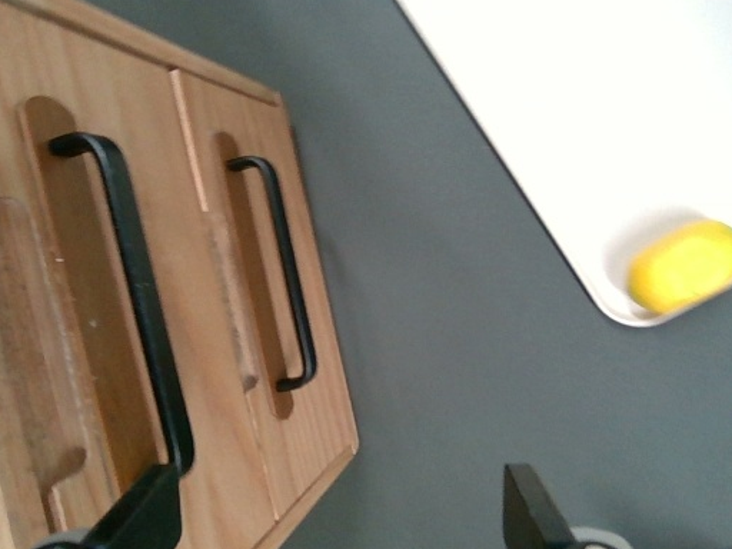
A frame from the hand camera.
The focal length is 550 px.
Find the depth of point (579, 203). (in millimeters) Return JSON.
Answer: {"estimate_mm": 437}
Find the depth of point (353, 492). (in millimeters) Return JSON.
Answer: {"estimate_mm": 541}
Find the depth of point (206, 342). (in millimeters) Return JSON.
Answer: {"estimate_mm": 336}
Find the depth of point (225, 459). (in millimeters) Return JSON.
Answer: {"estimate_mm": 329}
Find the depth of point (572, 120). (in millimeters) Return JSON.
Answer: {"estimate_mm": 432}
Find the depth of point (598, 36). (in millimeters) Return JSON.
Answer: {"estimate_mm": 419}
